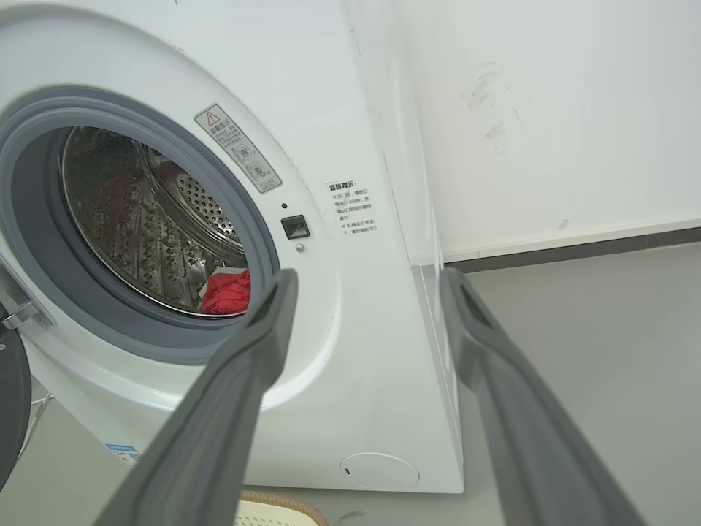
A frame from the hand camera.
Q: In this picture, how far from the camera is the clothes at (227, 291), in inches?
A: It's roughly 22.0 inches from the lens.
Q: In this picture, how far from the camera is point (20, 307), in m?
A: 0.484 metres from the camera.
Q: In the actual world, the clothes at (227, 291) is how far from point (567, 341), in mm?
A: My estimate is 664 millimetres.
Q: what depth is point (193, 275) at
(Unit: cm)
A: Maybe 73.8 centimetres.
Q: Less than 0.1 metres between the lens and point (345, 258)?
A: no
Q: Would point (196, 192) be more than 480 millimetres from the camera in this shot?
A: yes
